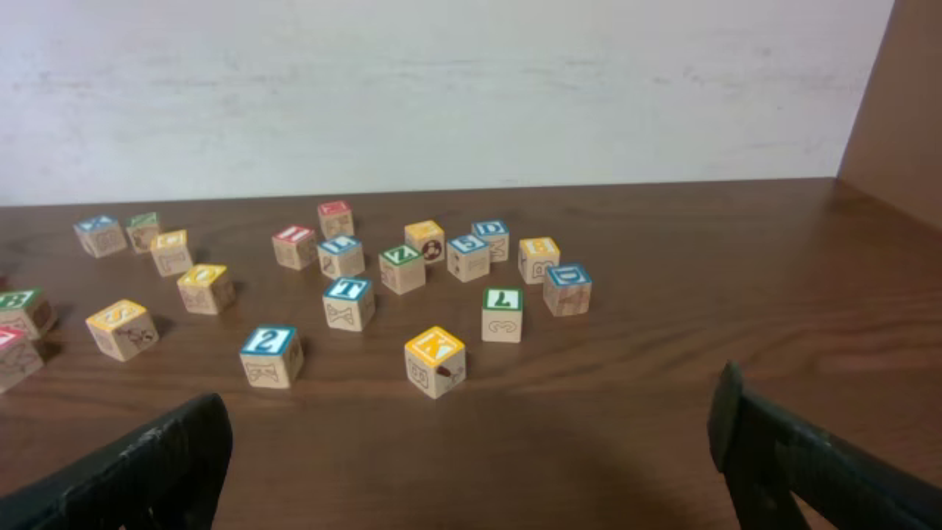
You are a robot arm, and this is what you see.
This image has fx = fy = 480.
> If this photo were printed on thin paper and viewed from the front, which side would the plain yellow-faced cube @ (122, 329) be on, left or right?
left
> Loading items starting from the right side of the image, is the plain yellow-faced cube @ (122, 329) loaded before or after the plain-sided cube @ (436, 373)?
after
